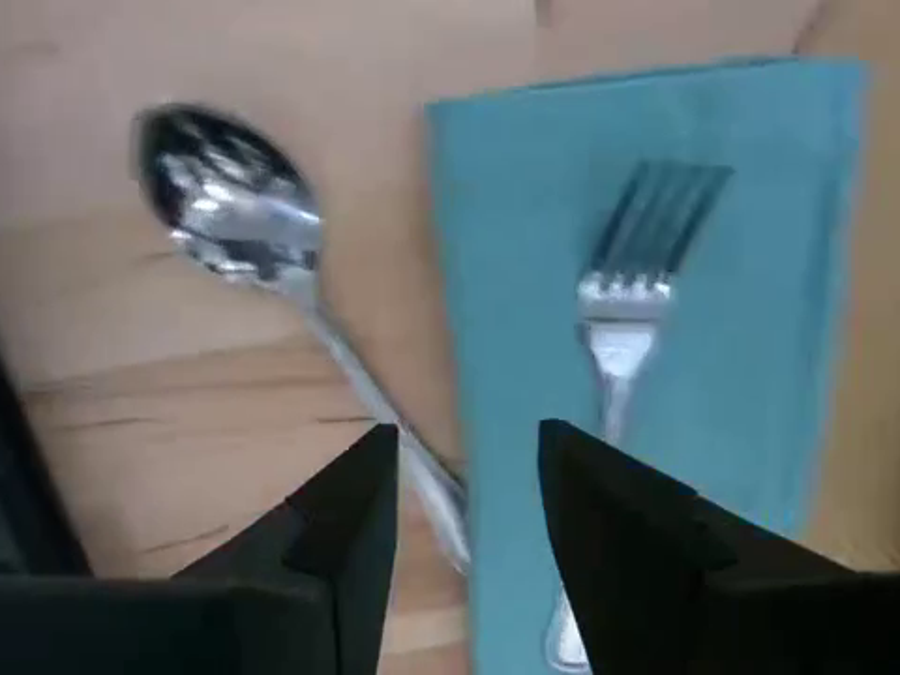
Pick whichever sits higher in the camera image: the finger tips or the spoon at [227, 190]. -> the spoon at [227, 190]
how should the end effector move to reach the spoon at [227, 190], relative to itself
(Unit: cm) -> 6 cm to the left / 4 cm up / 7 cm forward
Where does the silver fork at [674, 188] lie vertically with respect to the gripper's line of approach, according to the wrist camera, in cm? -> 4 cm up
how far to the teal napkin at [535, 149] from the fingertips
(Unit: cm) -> 10 cm
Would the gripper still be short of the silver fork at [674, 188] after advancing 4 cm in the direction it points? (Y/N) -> Y
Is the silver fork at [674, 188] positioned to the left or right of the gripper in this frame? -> right
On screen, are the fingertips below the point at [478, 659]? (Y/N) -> N
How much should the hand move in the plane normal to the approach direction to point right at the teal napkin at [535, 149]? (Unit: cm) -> 2 cm to the right / 5 cm up
